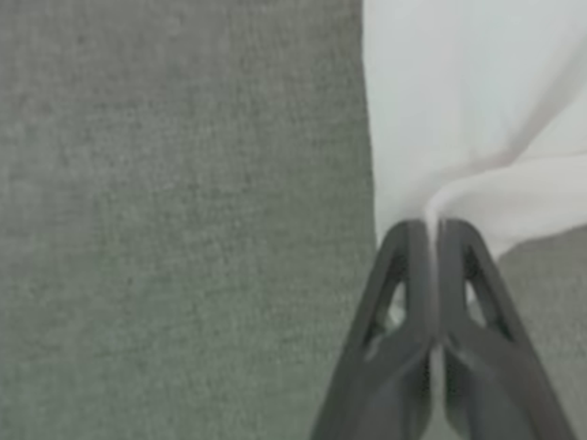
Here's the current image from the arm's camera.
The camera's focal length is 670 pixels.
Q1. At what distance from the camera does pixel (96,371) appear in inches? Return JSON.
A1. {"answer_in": 5.5}

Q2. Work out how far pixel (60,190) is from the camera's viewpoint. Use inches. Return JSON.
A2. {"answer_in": 5.3}

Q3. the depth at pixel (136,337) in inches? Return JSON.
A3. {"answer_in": 5.4}

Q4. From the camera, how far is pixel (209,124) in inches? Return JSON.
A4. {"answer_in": 5.1}

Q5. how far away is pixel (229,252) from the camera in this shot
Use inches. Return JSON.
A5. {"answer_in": 5.2}

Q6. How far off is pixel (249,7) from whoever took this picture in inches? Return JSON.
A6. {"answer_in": 4.9}

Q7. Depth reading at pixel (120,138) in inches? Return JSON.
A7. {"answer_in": 5.2}

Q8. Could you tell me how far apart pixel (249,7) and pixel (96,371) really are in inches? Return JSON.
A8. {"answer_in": 2.9}

